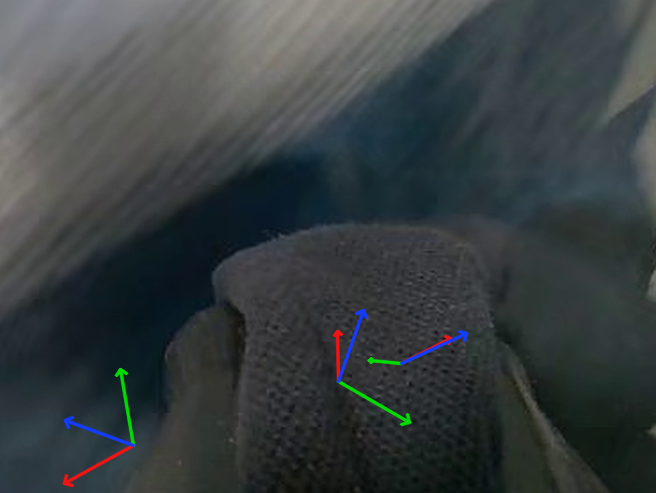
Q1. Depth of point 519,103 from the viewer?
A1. 33.6 cm

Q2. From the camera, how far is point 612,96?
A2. 38.6 cm

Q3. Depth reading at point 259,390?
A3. 6.6 cm

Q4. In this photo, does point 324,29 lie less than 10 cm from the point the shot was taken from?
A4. no

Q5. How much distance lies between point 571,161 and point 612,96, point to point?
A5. 3.7 cm

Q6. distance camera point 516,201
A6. 37.8 cm

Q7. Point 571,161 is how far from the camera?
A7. 39.2 cm

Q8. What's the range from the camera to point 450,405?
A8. 6.7 cm

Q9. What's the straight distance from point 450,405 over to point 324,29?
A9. 15.1 cm

